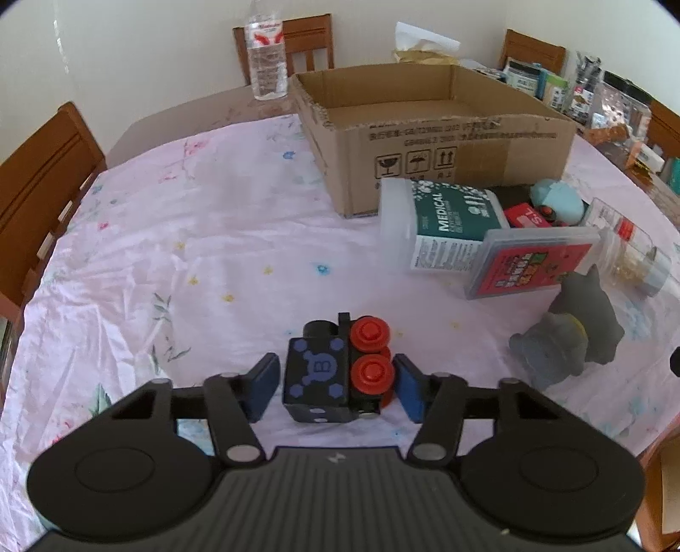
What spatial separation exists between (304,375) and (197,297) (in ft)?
0.358

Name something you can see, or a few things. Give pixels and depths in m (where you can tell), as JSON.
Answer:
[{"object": "water bottle", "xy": [265, 55]}, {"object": "medical-label container", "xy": [442, 221], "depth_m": 0.174}, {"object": "open cardboard box", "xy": [425, 128], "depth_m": 0.194}, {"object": "black toy train", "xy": [323, 374], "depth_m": 0.130}]

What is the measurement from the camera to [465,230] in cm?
17.0

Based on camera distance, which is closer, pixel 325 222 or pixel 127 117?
pixel 325 222

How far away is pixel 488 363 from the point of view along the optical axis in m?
0.159

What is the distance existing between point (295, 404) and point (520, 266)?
0.472 feet

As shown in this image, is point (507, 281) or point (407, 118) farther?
point (407, 118)

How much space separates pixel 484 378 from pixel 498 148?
18.4 cm

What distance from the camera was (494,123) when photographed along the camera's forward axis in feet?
0.654

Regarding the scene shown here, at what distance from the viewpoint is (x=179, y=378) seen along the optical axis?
160mm

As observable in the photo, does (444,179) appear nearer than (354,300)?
No

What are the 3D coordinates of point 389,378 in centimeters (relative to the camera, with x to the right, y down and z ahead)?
(2.2, 3.9, 12.8)

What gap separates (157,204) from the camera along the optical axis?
0.911 ft

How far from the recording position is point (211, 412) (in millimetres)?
75

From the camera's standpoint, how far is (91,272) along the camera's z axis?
0.221 meters

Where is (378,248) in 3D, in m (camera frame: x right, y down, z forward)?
(0.030, -0.026, 0.221)

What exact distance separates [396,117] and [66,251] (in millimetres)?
423

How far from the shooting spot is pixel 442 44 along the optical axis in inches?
17.62
